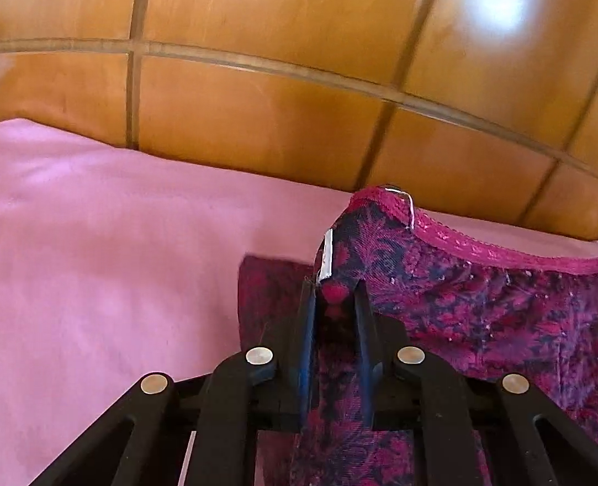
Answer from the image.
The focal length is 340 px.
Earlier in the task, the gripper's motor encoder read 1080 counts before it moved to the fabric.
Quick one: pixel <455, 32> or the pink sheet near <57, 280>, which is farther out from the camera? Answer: Pixel <455, 32> is further away.
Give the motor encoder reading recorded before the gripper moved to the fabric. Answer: The motor encoder read 1080 counts.
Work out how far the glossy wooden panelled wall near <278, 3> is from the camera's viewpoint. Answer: I'd say 30.2cm.
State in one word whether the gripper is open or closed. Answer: Open
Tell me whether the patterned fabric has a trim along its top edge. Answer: Yes, a bright pink trim runs along its top edge.
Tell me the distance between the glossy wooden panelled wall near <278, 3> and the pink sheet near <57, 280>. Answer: It's about 35.3cm.
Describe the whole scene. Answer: A black gripper with silver-coloured round joints reaches over a dark fabric item with a magenta floral pattern and a bright pink trim. The fabric lies on a plain pink sheet. Behind it is a glossy orange-brown wooden panelled surface.
